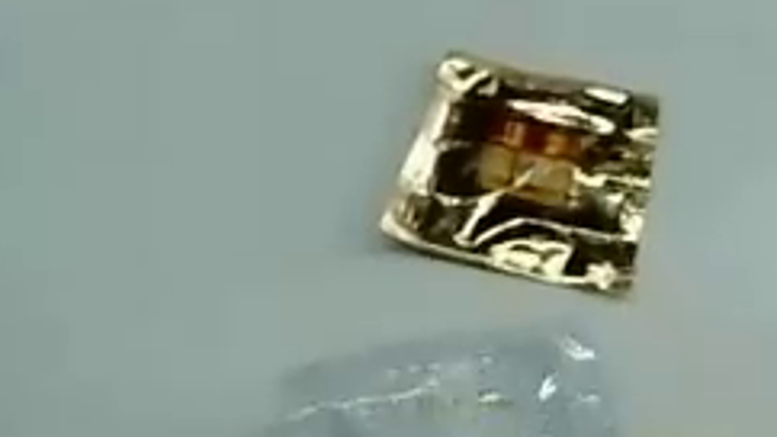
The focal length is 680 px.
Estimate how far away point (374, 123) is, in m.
0.19
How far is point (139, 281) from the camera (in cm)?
16.6
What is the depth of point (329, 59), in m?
0.20
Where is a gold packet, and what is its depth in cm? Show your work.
Location: (531, 168)
Edges: (411, 148), (647, 199)
Apparent size = √((647 − 411)² + (199 − 148)²) = 241 px
True size ≈ 6.4 cm
Distance from the camera = focal length × true size ÷ apparent size = 680 × 6.4 ÷ 241 = 18.1 cm
